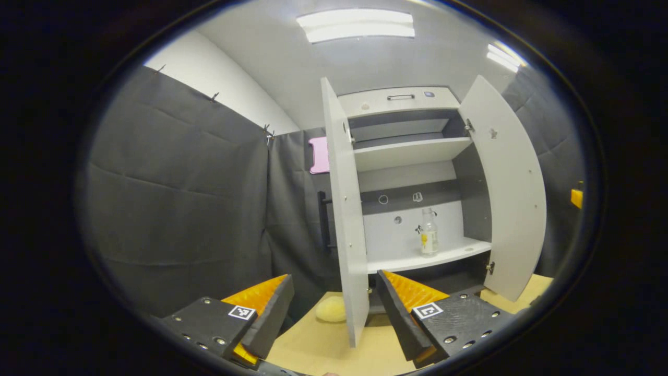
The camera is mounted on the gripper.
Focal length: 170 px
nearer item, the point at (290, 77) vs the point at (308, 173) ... point at (308, 173)
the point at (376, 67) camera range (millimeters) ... 1510
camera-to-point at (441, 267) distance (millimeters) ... 624
